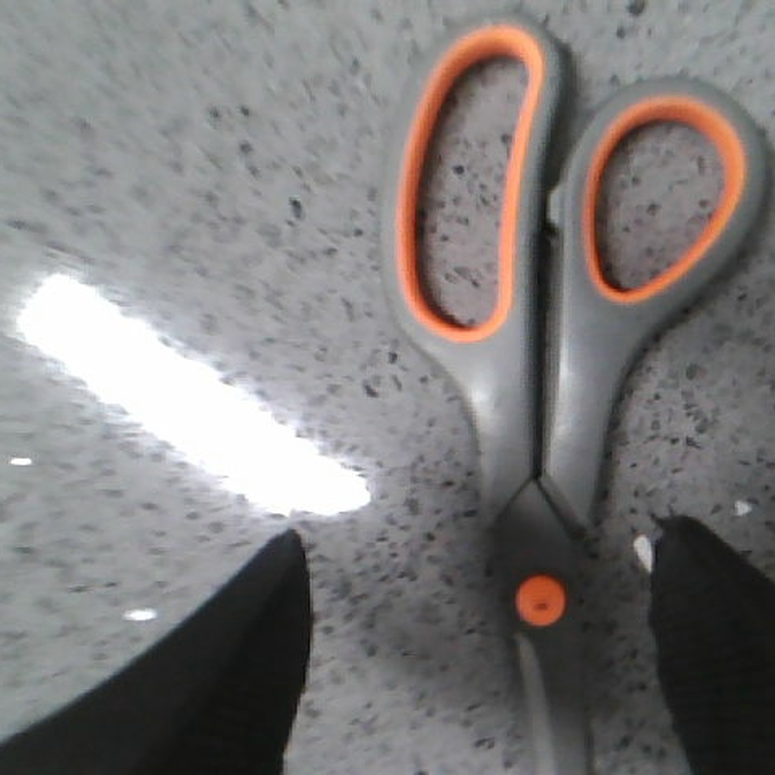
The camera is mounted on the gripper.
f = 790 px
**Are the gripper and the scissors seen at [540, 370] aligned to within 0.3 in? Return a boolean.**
False

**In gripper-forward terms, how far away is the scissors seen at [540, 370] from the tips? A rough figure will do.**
5 cm.

